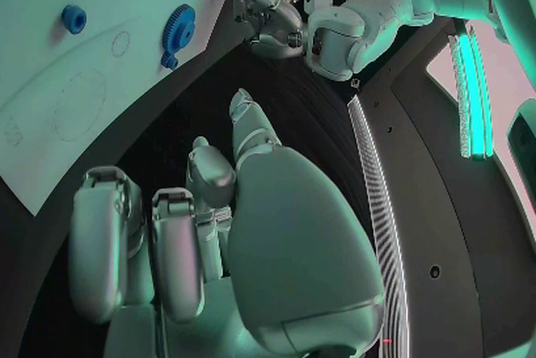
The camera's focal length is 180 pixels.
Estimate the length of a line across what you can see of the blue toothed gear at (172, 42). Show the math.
Actual size ≈ 7.8 cm
Endpoints: (162, 63), (190, 7)
Size in pixels = √((190 − 162)² + (63 − 7)²) = 63 px
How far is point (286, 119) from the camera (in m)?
1.208
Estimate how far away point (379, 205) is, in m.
1.461
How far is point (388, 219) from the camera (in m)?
1.326
